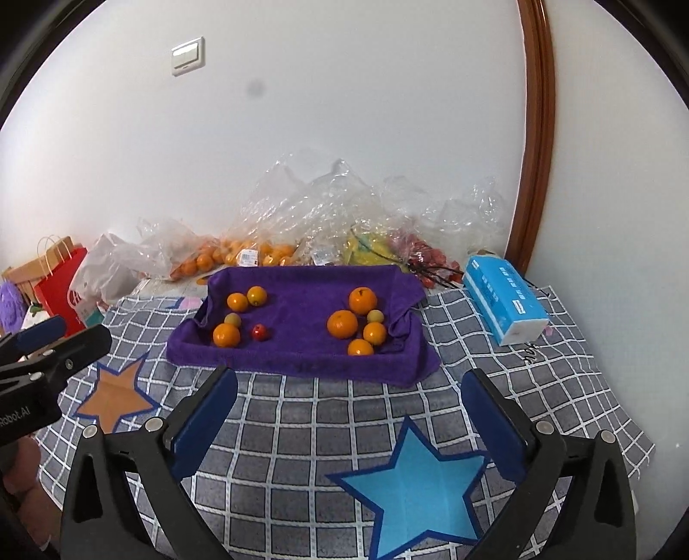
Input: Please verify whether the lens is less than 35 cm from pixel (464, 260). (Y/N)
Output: N
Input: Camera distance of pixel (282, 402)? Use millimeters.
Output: ~293 mm
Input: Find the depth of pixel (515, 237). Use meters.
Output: ~0.583 m
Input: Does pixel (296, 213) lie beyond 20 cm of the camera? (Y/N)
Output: Y
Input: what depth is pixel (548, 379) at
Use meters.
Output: ~0.279 m
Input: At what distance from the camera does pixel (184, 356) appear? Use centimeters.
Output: ~31.8 cm
